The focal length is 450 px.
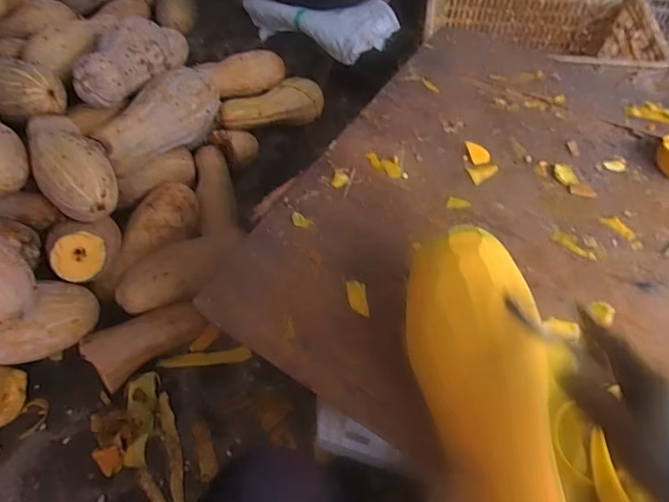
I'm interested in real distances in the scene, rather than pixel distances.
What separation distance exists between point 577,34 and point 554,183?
935 mm

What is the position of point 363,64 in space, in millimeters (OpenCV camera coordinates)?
(86, -571, 1390)

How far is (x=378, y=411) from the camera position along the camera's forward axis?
494mm

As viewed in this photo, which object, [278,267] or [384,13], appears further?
[384,13]

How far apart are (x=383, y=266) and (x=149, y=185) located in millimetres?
689

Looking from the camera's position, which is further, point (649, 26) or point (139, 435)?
point (649, 26)

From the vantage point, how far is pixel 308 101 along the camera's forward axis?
1213 millimetres

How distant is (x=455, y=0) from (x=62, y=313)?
4.102 ft

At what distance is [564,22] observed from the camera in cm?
127.7

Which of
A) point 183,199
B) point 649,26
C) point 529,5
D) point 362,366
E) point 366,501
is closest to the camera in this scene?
point 362,366

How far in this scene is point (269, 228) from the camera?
23.95 inches

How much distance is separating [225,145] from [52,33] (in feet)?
1.59

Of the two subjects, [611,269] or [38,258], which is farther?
[38,258]

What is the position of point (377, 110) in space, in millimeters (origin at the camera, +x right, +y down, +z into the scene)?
(69, -232, 751)

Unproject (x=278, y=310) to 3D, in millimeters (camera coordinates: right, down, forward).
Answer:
(-68, 71, 538)

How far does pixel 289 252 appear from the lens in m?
0.58

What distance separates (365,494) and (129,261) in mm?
638

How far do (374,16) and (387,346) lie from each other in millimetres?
943

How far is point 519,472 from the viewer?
368mm

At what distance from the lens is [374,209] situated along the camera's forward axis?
62.7 centimetres

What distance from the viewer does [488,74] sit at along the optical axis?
0.81 metres

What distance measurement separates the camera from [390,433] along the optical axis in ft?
1.61

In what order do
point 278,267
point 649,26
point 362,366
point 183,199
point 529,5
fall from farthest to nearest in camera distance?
point 529,5
point 649,26
point 183,199
point 278,267
point 362,366
